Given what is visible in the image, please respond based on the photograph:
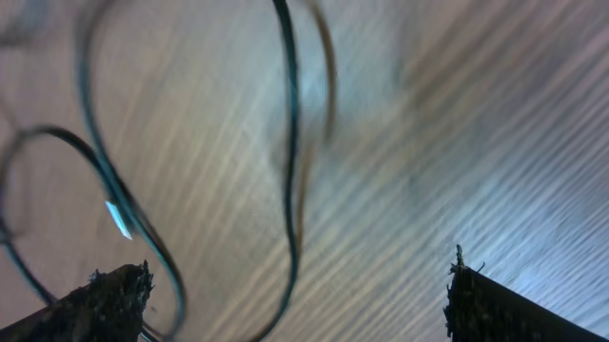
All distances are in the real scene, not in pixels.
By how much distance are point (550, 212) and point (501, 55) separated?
0.278 ft

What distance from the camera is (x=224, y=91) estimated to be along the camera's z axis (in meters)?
0.179

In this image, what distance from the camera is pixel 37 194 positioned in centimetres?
23.7

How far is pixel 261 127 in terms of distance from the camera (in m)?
0.180

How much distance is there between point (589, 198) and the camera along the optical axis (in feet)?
0.501

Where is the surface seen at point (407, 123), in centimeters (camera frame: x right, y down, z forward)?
(5.6, -2.4, 16.2)

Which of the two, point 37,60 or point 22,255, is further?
point 22,255

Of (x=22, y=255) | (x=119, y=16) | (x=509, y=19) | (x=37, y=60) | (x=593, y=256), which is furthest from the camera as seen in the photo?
(x=22, y=255)

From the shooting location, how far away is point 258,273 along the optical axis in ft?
0.693

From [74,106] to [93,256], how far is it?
0.390ft

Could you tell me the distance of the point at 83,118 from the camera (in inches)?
8.14

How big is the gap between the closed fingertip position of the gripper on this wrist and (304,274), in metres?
0.113

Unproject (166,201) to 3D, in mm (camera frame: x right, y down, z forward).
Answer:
(-93, 22, 211)

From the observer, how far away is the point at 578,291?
0.547 ft

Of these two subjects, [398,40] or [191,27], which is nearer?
[398,40]

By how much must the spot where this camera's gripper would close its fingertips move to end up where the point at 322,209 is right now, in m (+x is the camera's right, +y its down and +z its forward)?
(0.012, -0.011, 0.092)

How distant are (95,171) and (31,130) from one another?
0.056 m

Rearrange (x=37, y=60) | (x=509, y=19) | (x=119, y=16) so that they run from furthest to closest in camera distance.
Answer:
(x=37, y=60)
(x=119, y=16)
(x=509, y=19)

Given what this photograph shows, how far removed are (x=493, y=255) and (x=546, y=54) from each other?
10.6cm

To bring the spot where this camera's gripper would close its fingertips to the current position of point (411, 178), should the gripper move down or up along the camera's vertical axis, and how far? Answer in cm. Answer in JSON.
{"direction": "up", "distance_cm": 3.0}

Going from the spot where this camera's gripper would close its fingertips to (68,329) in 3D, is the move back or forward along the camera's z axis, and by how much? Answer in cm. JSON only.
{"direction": "back", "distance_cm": 3.2}

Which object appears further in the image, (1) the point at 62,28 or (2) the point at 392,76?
(1) the point at 62,28

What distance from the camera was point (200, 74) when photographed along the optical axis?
179 mm

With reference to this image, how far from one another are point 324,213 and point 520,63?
12.5 cm

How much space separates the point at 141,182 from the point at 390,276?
17.6cm

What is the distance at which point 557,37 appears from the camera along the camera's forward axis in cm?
13.7

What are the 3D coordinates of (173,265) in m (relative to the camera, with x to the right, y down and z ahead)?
(-0.094, 0.071, 0.226)
